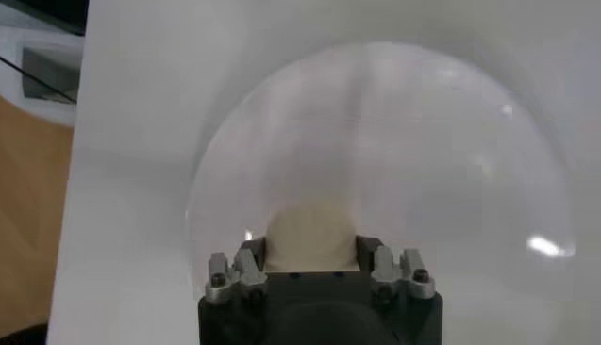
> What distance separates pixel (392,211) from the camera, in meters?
Pixel (392,211) sits about 0.272m away.
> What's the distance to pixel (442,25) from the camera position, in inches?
Roughly 11.1in.
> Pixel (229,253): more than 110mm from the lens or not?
yes
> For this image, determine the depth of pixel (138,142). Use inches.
10.8in from the camera.
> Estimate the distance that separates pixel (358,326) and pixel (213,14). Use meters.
Looks like 0.274m.
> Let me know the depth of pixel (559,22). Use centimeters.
I'd estimate 28.2cm.
